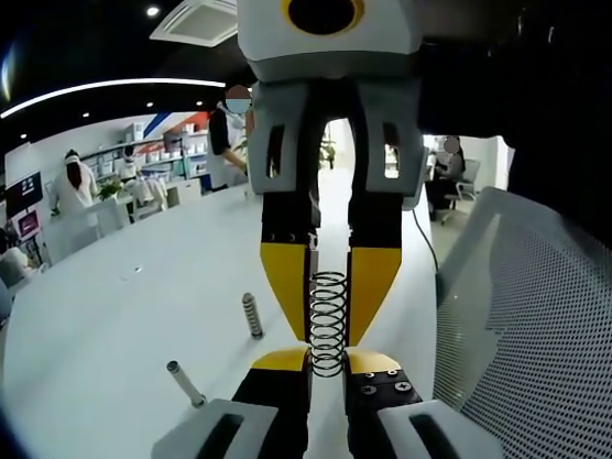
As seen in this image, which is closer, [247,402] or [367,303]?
[247,402]

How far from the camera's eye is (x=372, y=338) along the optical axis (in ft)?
0.764

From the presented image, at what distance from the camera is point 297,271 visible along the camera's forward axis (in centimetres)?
9.9

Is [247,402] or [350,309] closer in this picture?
[247,402]

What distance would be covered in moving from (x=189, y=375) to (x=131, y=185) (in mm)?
2589

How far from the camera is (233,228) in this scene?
65.2cm

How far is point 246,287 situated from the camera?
1.156 feet

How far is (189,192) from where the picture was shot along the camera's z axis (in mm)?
2670

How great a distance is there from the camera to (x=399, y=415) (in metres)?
0.046

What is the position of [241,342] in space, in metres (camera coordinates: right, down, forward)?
(-0.076, 0.130, 0.239)

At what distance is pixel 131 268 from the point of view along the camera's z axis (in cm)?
43.6

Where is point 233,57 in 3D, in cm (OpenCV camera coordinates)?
(-113.2, -269.8, 276.5)

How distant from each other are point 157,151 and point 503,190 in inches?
162.98

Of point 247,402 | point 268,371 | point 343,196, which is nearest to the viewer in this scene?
point 247,402

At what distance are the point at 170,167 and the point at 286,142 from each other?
3.898m

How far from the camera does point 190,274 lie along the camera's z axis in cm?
40.2

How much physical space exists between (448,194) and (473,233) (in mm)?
2828

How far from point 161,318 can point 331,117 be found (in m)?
0.335

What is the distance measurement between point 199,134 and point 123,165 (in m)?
1.691

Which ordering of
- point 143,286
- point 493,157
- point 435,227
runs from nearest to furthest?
point 143,286 → point 435,227 → point 493,157

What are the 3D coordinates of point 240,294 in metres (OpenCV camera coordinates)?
(-0.100, 0.098, 0.334)

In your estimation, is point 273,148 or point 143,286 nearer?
point 273,148

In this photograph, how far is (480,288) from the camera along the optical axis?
0.215 m
